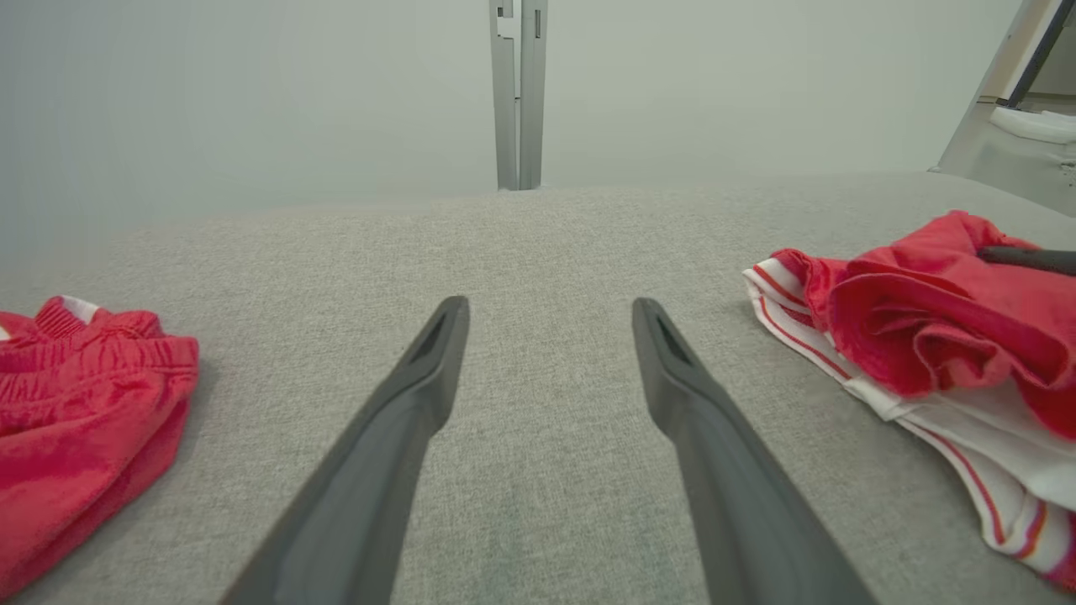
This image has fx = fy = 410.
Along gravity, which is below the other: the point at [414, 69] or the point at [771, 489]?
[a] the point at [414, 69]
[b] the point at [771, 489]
a
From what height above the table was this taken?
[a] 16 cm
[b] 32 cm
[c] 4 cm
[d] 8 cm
a
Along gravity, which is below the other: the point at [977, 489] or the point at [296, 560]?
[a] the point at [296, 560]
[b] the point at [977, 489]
b
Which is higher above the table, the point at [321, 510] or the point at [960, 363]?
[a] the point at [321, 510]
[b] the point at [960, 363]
a
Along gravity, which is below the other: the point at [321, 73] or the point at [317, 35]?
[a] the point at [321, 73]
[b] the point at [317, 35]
a
